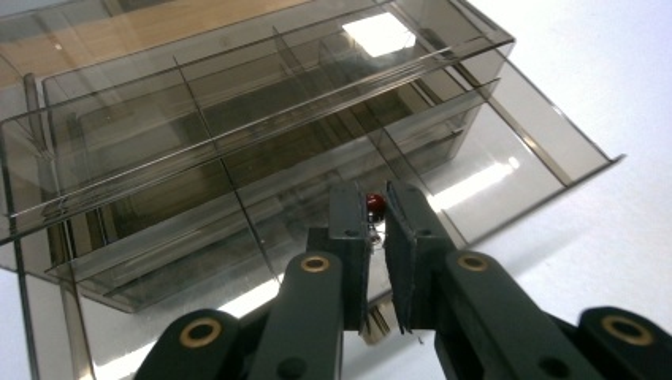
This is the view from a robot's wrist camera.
Operator: So how far away from us is the point at (615, 241) in this picture (centimetres)?
Robot: Its depth is about 22.9 cm.
Operator: Say how much deeper the point at (487, 84) sits than the point at (54, 300). [centimetres]
Robot: The point at (487, 84) is 6.1 cm farther back.
Operator: Please verify whether the lens is less than 20 cm from the smoked plastic organiser at (238, 135). (yes/no)
Robot: Yes
